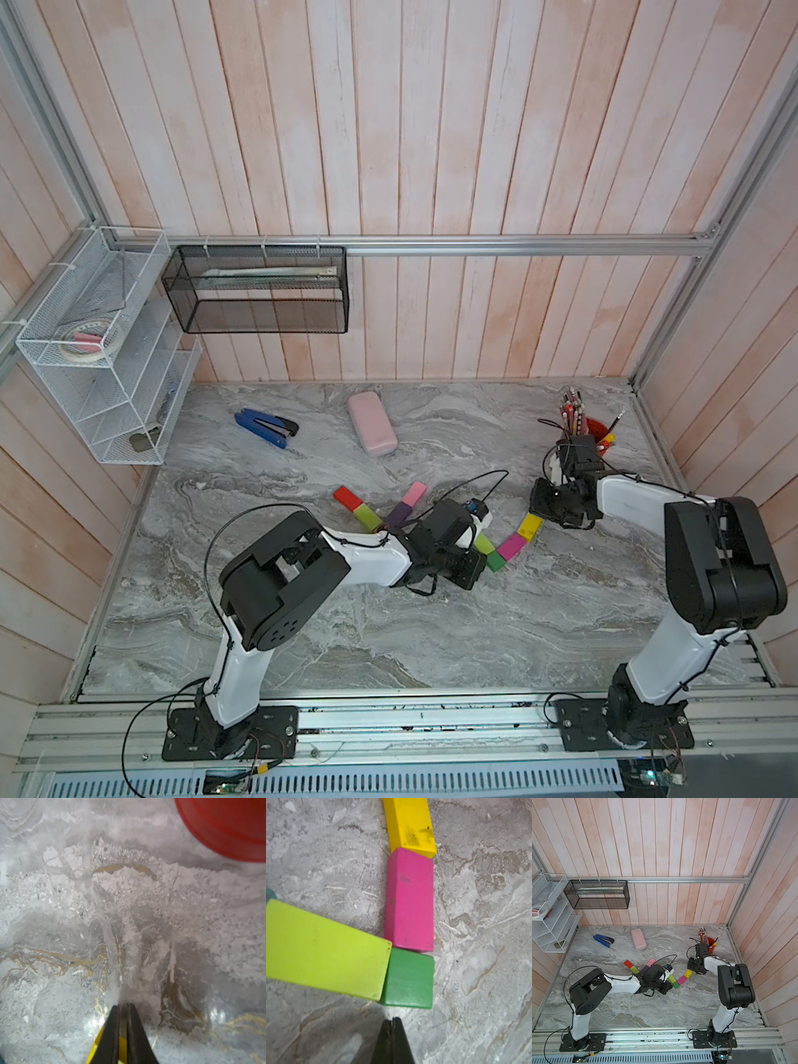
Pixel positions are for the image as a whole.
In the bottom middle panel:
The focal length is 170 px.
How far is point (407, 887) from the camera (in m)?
0.103
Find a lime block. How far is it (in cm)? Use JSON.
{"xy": [316, 950], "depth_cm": 7.5}
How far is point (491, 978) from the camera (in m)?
0.144
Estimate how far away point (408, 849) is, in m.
0.109
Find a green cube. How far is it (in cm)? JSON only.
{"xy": [408, 979], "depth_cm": 9.3}
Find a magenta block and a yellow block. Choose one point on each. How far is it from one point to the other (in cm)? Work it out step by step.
Magenta block: at (409, 900), depth ≈ 10.3 cm
Yellow block: at (407, 810), depth ≈ 11.4 cm
Gap in the image plane ≈ 5.8 cm
Depth gap = 11.4 − 10.3 = 1.1 cm
Distance = √(gap in the image plane² + depth gap²) = √(5.8² + 1.1²) = 5.9 cm
